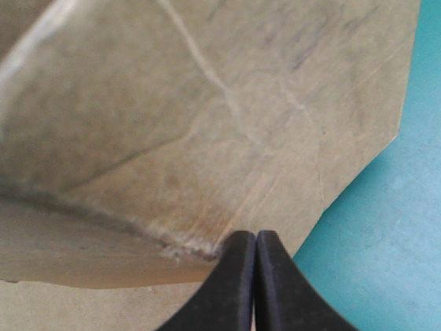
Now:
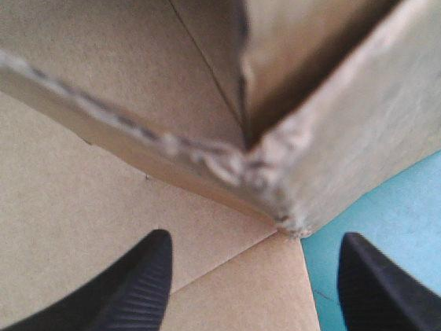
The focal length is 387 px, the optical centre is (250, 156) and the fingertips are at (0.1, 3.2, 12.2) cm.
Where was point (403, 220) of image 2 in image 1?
[359, 236]
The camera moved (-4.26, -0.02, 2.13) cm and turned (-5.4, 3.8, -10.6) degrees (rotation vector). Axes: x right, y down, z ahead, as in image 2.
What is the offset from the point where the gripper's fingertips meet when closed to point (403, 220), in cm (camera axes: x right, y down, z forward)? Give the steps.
Match in image 1: (359, 236)
Lens distortion: small
Without the rotation = (359, 236) rotated by (5.4, -3.8, 10.6) degrees = (318, 214)
Disparity in x = 318 - 403 = -85 px
Pixels from centre = 318 - 250 = 68 px
Depth = (focal length * move right - pixels from centre * move ahead) / disparity = (387 * (-4.26) - 68 * 2.13) / (-85) = (-1648.62 - 144.84) / (-85) = -1793.46 / (-85) = 21.1 cm
Right of the camera = (x - centre x) * depth / focal length = (403 - 250) * 21.1 / 387 = 8.3 cm
Down from the camera = (y - centre y) * depth / focal length = (220 - 156) * 21.1 / 387 = 3.5 cm
Offset = (right, down, depth) - fingertips = (8.3, 3.5, 21.1) - (0.1, 3.2, 12.2) = (8.2, 0.3, 8.9) cm
If I closed now, would that point be between the fingertips? no
